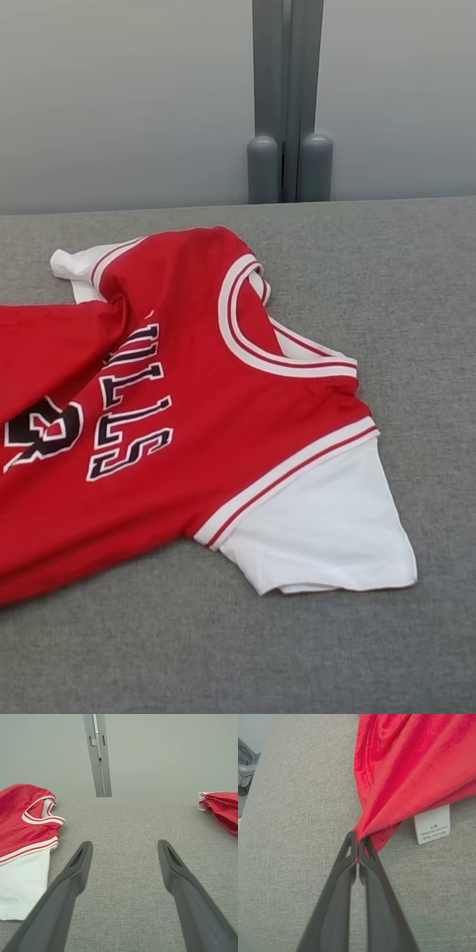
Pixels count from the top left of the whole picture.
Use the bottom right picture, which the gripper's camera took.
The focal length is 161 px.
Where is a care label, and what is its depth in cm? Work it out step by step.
Pixel: (433, 824)
Edge pixels: (415, 831), (449, 819)
Span in the image = √((449 - 415)² + (831 - 819)²) = 36 px
Physical span ≈ 2.8 cm
Depth = focal length × physical span / span in the image = 161 × 2.8 / 36 = 12.5 cm
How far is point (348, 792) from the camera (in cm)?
17.8
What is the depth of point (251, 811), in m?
0.23
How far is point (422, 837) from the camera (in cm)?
13.4
